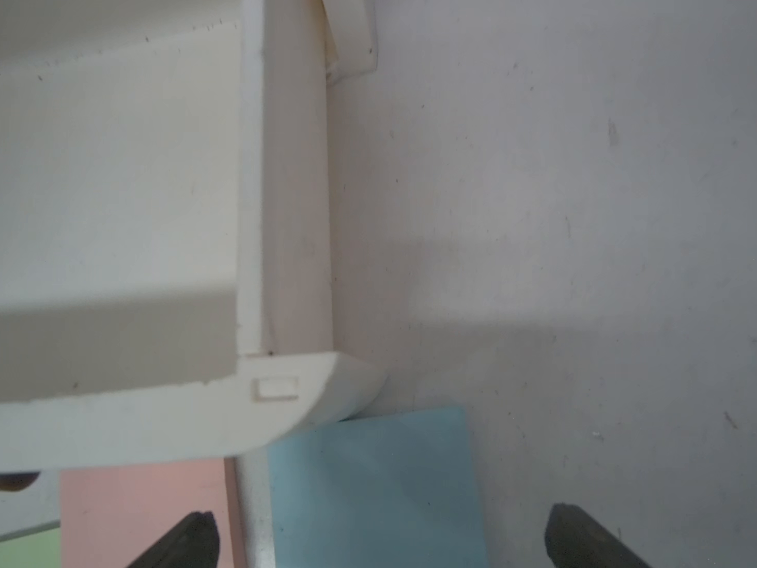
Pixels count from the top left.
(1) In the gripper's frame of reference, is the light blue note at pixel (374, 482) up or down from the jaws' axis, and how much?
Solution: down: 2.0 centimeters
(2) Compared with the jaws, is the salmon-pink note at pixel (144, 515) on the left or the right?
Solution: left
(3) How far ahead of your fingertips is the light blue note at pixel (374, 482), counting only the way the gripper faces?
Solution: 2.9 centimeters
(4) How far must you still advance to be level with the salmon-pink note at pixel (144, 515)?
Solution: 3.1 centimeters
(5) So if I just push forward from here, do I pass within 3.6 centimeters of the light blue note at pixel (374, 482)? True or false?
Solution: true
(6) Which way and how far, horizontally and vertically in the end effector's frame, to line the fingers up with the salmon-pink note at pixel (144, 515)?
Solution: left: 9.0 centimeters, down: 4.1 centimeters
